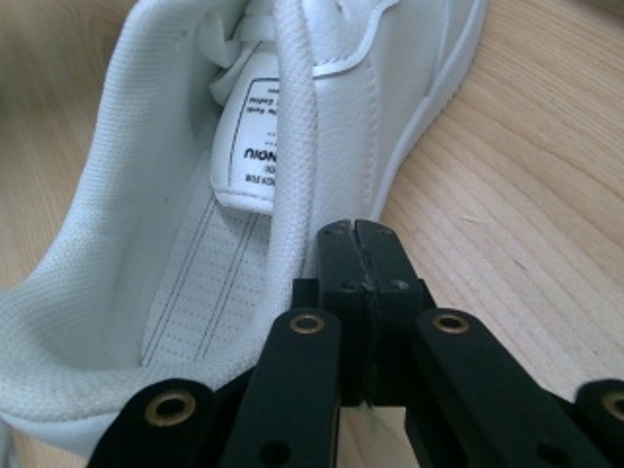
the depth at point (117,312)? 16.5 centimetres
What's the depth to point (400,387)? 8.0 centimetres
Estimate depth: point (338,227). 11.2 centimetres
Which is nearer to us in this shot, point (203,240) or point (289,289)? point (289,289)
Which is the far one, point (57,207) or point (570,394)? point (57,207)
In three-dimensional space, how far apart are point (57,207) and point (203,240)? 10.1 centimetres
